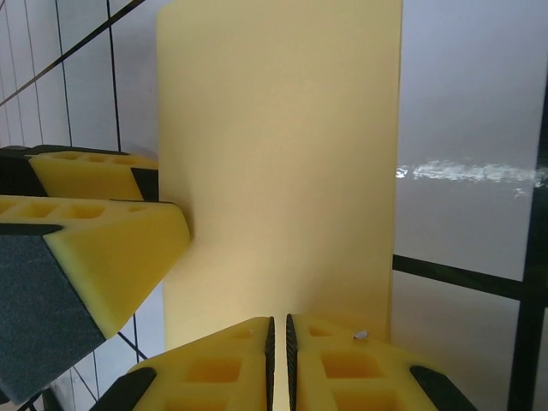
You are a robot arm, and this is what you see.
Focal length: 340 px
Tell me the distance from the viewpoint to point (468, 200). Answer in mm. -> 71
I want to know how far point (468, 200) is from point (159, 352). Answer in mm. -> 185
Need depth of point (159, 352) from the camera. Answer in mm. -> 195
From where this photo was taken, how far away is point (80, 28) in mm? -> 222
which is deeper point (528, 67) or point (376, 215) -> point (376, 215)
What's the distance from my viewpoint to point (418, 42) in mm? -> 74
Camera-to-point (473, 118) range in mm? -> 68
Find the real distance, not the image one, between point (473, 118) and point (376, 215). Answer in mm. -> 30
